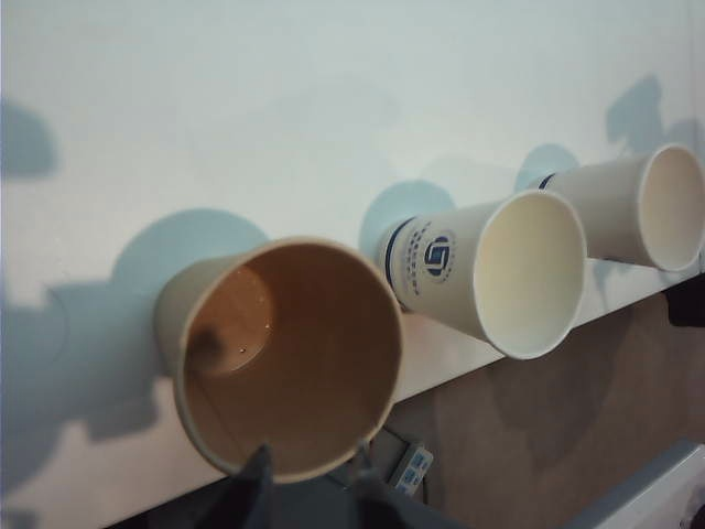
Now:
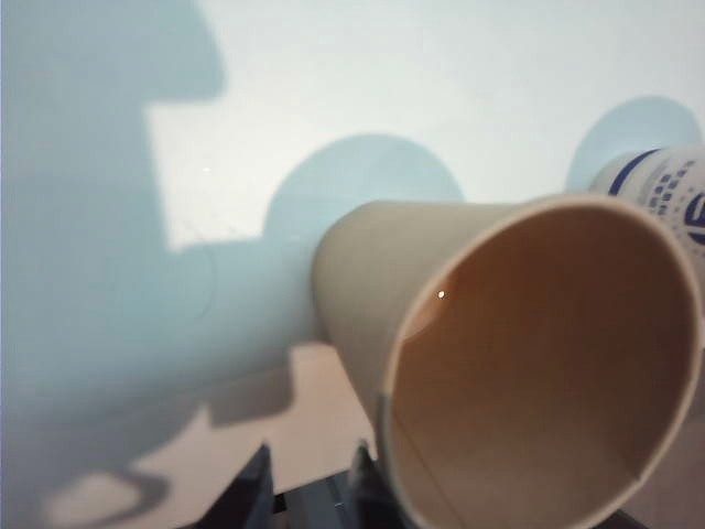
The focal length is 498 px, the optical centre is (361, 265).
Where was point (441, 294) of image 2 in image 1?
[267, 327]
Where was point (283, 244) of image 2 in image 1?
[127, 296]
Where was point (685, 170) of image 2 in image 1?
[426, 228]
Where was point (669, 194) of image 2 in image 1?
[417, 245]
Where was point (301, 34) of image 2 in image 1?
[137, 139]
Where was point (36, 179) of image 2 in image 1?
out of view
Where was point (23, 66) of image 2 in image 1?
out of view
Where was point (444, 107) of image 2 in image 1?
[256, 189]
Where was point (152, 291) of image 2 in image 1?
[10, 341]
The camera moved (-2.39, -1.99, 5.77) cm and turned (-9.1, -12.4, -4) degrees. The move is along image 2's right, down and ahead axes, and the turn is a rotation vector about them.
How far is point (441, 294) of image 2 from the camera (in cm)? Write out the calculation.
In image 1: (267, 327)
Lens distortion: small
With the camera's turn undone = (267, 327) rotated by (9.1, 12.4, 4) degrees = (375, 244)
Shift in x = 375 - 441 = -66 px
Pixels from centre = 375 - 361 = 14 px
Depth = (focal length * move right - pixels from centre * move ahead) / shift = (498 * (-2.39) - 14 * 5.77) / (-66) = (-1190.22 - 80.78) / (-66) = -1271 / (-66) = 19.3 cm
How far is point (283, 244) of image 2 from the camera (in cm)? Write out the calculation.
In image 1: (127, 296)
Lens distortion: small
With the camera's turn undone = (127, 296) rotated by (9.1, 12.4, 4) degrees = (249, 205)
Shift in y = 205 - 244 = -39 px
Pixels from centre = 205 - 265 = -60 px
Depth = (focal length * move down - pixels from centre * move ahead) / shift = (498 * (-1.99) - (-60) * 5.77) / (-39) = (-991.02 - (-346.2)) / (-39) = -644.82 / (-39) = 16.5 cm
